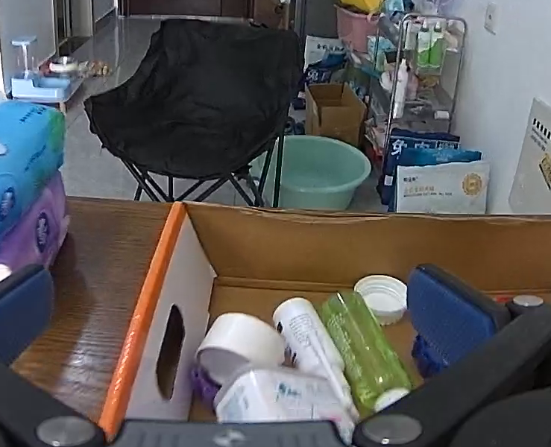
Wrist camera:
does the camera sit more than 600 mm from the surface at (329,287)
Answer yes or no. no
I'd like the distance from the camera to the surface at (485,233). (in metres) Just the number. 0.391
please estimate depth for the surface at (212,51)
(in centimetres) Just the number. 156.5
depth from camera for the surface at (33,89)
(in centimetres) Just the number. 247.4
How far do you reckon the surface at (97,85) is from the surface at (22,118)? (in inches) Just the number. 102.7
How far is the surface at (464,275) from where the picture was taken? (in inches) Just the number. 16.2
